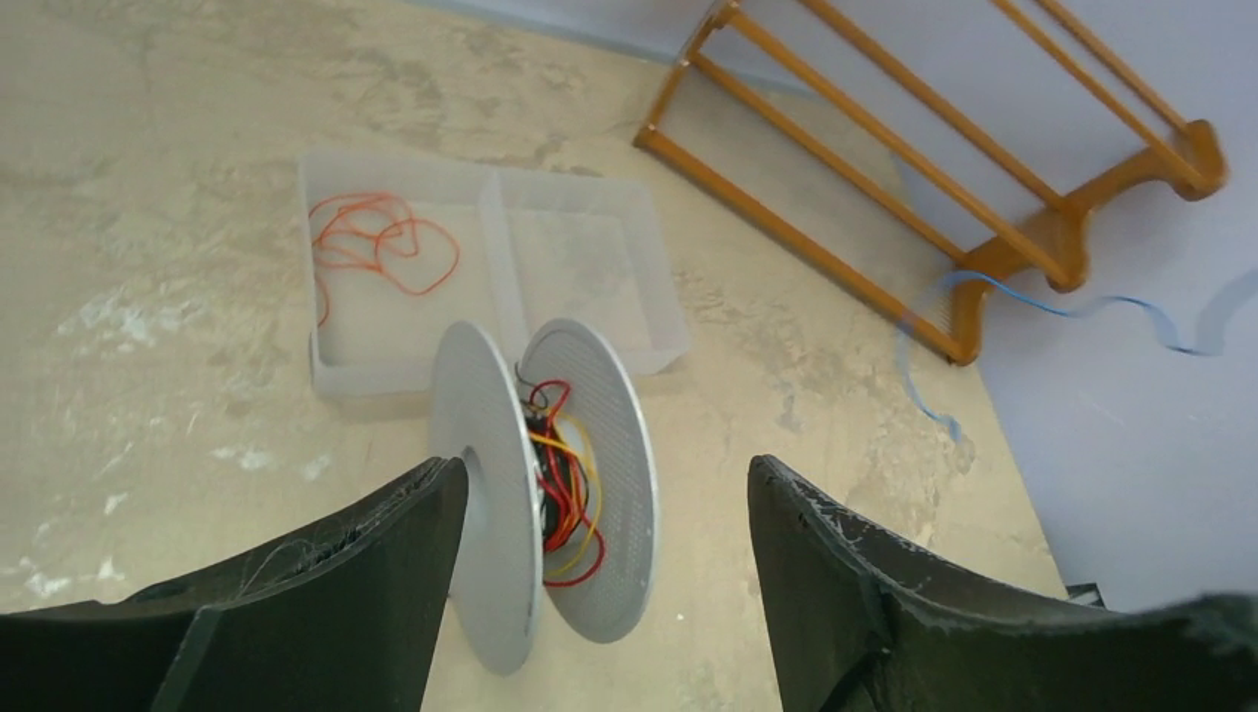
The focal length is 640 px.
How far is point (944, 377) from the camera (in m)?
0.792
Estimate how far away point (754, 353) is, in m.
0.655
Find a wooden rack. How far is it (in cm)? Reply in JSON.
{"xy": [1059, 258], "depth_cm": 72.9}
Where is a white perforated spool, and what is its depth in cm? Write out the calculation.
Location: (478, 433)
Edges: (463, 322), (512, 671)
Apparent span = √((512 − 463)² + (671 − 322)²) = 352 px
Actual span ≈ 18.6 cm
Distance from the camera = focal length × actual span ÷ apparent span = 640 × 18.6 ÷ 352 = 33.8 cm
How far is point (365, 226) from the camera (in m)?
0.502
